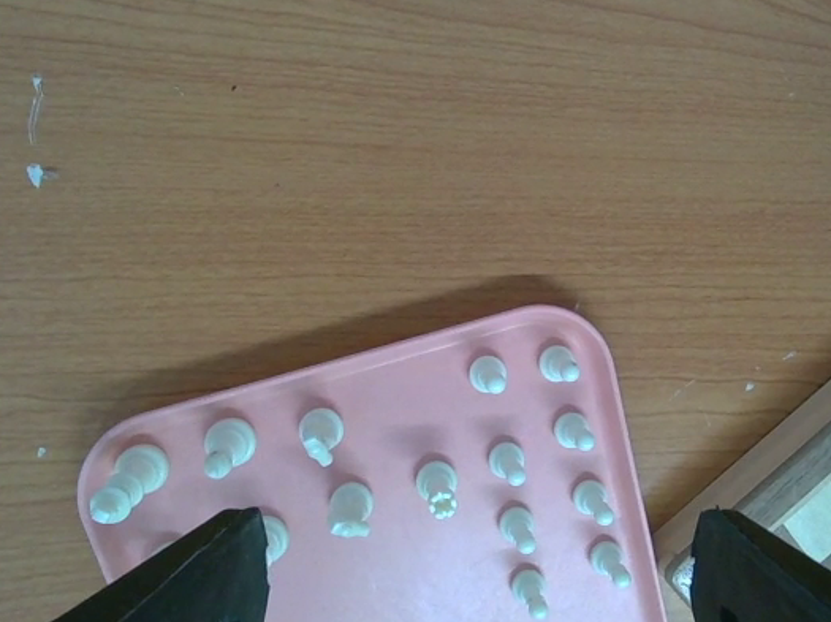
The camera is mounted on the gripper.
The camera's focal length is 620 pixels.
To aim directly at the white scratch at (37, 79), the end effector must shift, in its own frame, up.
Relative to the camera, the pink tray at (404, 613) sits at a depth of 277 millimetres.
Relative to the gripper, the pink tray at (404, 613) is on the left.
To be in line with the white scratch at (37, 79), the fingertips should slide 163 millimetres left.
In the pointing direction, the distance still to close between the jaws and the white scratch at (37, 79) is 168 millimetres.
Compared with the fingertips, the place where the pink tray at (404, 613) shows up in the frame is lower.
